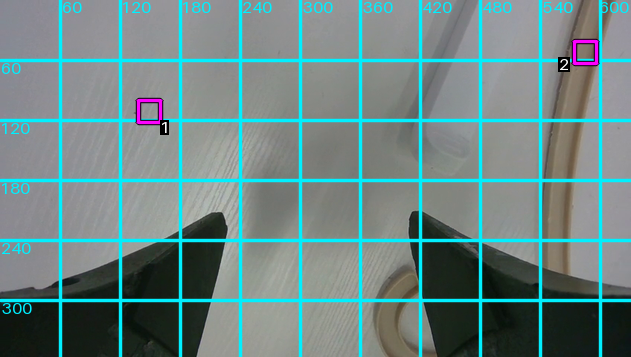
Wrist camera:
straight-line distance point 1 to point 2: 266mm.
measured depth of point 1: 188mm.
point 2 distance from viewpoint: 195mm.
